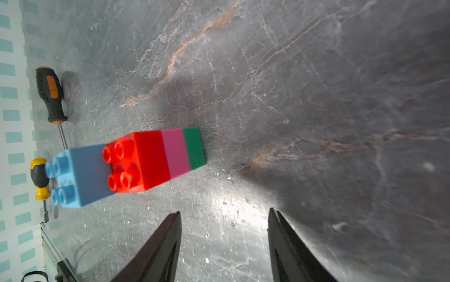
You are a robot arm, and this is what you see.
**When pixel columns are numbered from the left, which object has the smaller column index, the pink brick at (177, 157) or the short blue brick at (80, 170)?**
The short blue brick.

**To shift a digital zoom from framing the green brick at (196, 154) to framing the short blue brick at (80, 170), which horizontal direction must the view pan in the image, left or right?**
Left.

